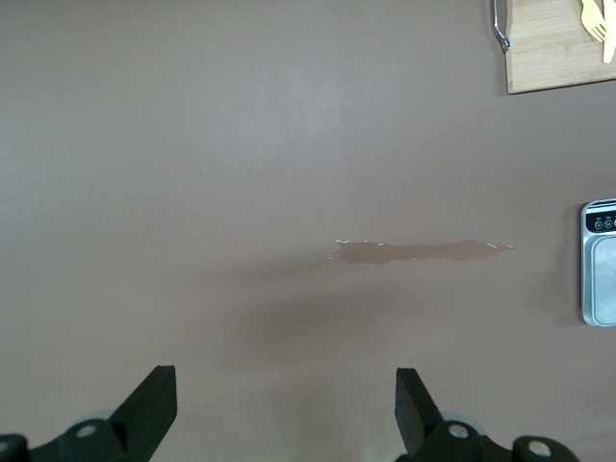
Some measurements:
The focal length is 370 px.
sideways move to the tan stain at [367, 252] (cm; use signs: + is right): 10
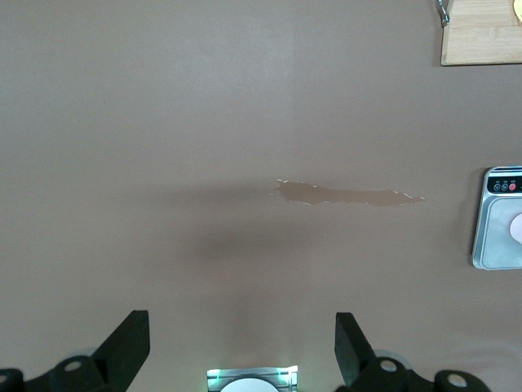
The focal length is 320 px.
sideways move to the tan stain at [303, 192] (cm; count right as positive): 8
